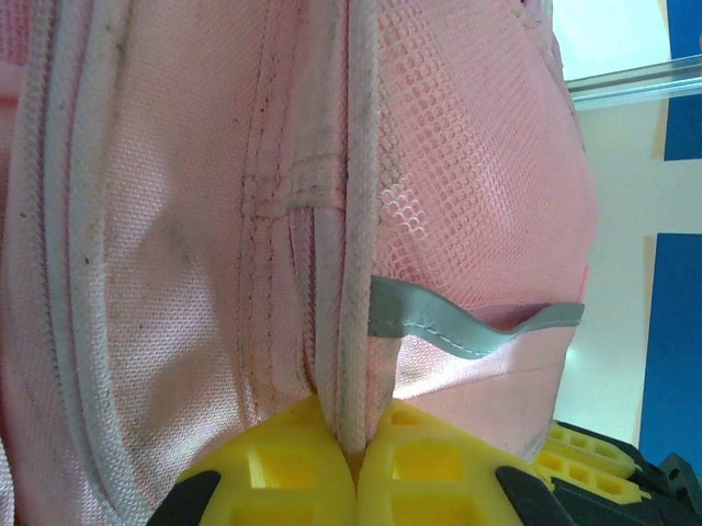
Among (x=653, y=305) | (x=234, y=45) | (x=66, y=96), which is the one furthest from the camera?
(x=653, y=305)

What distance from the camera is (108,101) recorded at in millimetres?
76

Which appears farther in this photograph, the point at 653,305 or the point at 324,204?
the point at 653,305

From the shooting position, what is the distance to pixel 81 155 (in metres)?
0.074

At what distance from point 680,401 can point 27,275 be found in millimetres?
773

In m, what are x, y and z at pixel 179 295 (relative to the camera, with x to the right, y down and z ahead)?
(-0.038, 0.008, 0.094)

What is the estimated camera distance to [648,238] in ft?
2.133

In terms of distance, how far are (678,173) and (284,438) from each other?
0.769 metres

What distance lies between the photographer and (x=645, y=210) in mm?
657

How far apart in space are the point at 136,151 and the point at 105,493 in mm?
70

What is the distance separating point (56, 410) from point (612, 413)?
0.759 m

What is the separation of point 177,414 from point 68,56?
0.074 metres

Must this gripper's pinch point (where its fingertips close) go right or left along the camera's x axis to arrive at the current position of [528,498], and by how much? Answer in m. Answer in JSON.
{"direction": "right", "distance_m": 0.021}

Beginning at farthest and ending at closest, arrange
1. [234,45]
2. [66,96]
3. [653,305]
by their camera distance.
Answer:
[653,305]
[234,45]
[66,96]

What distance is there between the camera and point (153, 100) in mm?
85

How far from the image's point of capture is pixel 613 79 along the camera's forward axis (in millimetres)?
677

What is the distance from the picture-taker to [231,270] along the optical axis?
99 mm

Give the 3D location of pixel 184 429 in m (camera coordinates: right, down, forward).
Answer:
(-0.038, 0.039, 0.098)

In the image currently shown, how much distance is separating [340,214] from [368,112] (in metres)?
0.018

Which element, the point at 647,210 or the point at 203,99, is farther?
the point at 647,210

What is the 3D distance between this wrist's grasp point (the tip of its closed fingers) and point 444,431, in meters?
0.024

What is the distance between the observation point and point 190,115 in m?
0.091

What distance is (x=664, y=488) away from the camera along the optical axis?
0.188 meters

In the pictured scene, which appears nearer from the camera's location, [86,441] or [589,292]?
[86,441]

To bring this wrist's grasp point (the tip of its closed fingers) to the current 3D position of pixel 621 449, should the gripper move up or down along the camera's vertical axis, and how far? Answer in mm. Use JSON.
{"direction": "down", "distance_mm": 57}

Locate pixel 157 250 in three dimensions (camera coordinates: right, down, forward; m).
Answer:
(-0.040, -0.002, 0.089)

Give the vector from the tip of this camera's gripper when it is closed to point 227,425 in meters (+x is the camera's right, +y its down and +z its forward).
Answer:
(-0.032, 0.005, 0.010)
